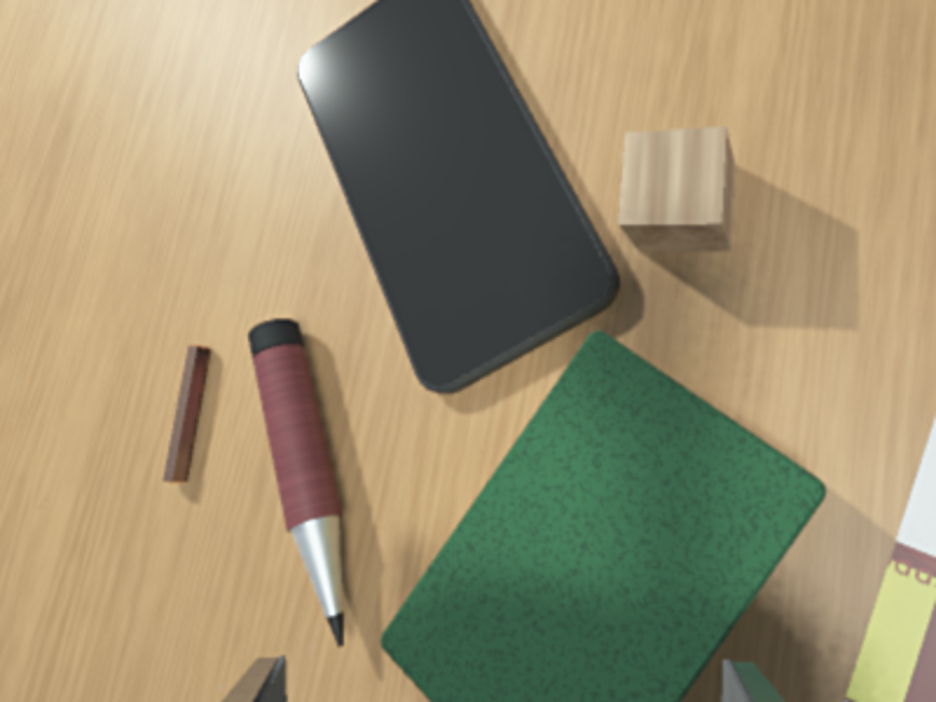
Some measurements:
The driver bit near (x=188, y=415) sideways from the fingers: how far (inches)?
4.5 inches to the left

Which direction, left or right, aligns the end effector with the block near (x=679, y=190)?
Right

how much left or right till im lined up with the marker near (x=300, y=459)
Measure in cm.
6.5 centimetres to the left

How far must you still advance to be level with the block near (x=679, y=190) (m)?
0.071 metres

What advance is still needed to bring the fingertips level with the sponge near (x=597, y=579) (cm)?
3.4 centimetres

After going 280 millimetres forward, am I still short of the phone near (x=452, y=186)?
No

